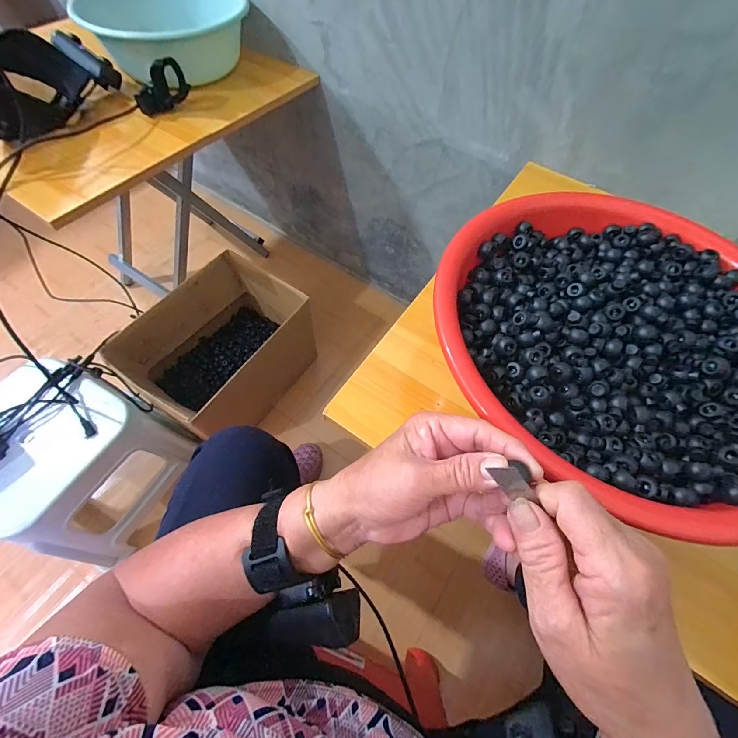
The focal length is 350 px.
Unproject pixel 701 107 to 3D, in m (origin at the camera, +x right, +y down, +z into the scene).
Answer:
(0.428, -0.336, 0.447)

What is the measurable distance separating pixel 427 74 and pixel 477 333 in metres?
0.57

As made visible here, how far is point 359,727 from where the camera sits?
0.25 meters

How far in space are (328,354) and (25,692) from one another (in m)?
0.88

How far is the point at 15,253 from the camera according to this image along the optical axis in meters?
1.15

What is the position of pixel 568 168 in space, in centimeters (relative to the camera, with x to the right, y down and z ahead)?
(34.0, -34.3, 59.3)

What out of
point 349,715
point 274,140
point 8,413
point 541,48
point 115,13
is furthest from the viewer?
point 274,140

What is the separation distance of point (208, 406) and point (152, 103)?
57.2 centimetres

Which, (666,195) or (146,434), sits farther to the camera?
(146,434)

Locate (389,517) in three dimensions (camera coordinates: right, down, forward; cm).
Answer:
(1.2, 8.6, 20.1)

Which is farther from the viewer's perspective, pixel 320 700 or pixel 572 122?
pixel 572 122

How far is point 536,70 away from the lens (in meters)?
0.54

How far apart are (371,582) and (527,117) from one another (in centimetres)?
92.7

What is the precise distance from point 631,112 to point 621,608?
2.132ft

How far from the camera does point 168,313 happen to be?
0.78m

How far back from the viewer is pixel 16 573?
2.328 ft

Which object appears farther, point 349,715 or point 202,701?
point 349,715

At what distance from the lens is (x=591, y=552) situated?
0.15 m

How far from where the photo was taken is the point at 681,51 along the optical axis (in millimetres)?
432

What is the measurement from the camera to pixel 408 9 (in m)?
0.57

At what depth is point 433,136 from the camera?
68.6cm

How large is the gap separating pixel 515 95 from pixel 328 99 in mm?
427

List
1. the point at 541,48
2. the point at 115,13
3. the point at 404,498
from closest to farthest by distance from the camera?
the point at 404,498, the point at 541,48, the point at 115,13
